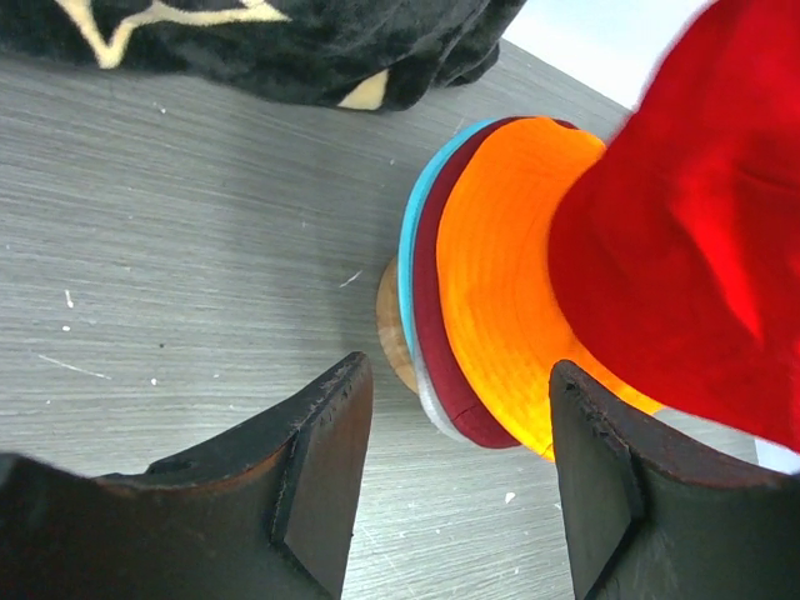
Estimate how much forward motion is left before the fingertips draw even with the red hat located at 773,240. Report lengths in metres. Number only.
0.050
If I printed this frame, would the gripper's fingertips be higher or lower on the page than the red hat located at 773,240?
lower
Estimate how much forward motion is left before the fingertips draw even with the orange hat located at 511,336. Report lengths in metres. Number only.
0.103
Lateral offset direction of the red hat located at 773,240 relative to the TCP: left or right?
right
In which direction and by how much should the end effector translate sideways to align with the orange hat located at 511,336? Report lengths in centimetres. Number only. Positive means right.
2.9
